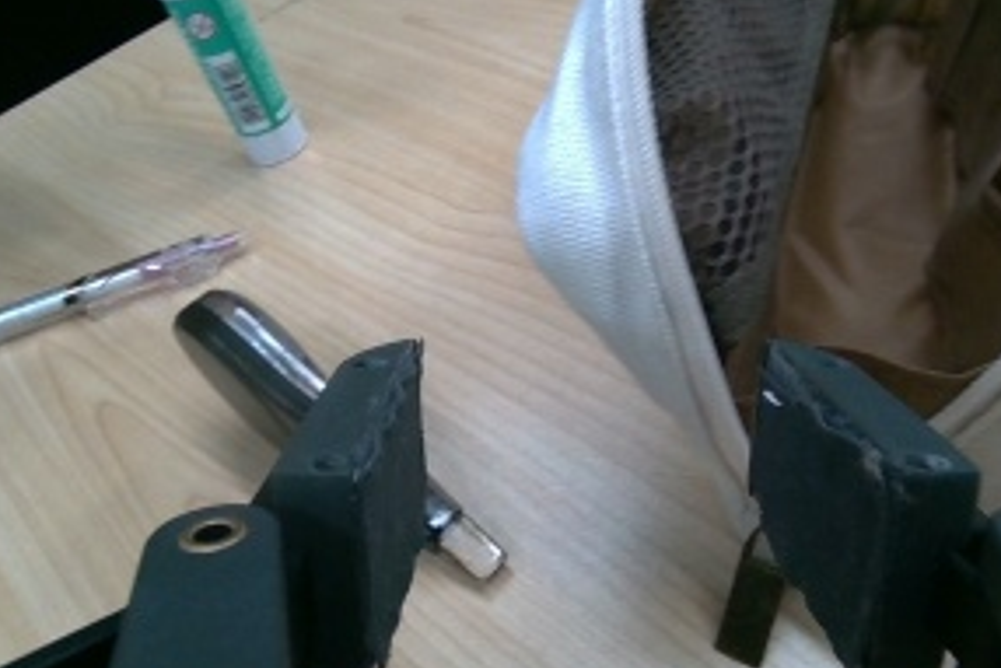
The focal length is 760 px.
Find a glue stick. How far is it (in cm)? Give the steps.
Location: (232, 57)
Edge pixels: (192, 54), (251, 22)
Size in pixels = sqrt((251 - 192)**2 + (54 - 22)**2) = 67 px
Actual size ~ 2.4 cm
Depth = focal length * actual size / size in pixels = 760 * 2.4 / 67 = 27.2 cm
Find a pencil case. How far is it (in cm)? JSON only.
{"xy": [897, 148], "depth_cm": 23.2}
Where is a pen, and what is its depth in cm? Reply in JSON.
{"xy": [180, 264], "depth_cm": 26.8}
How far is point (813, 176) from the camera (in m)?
0.23
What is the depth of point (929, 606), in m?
0.07
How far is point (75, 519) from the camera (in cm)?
21.0
